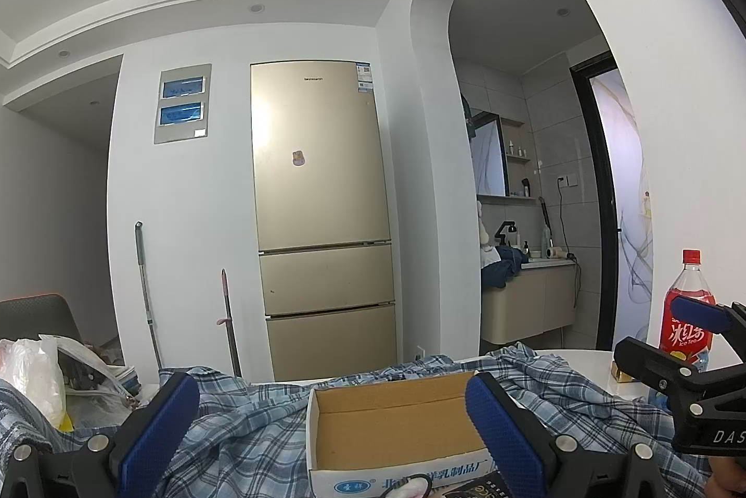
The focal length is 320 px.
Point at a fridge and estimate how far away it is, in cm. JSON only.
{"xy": [317, 156], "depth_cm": 119.1}
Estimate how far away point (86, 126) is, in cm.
220.0
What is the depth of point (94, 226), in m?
2.809
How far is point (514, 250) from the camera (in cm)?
146.7
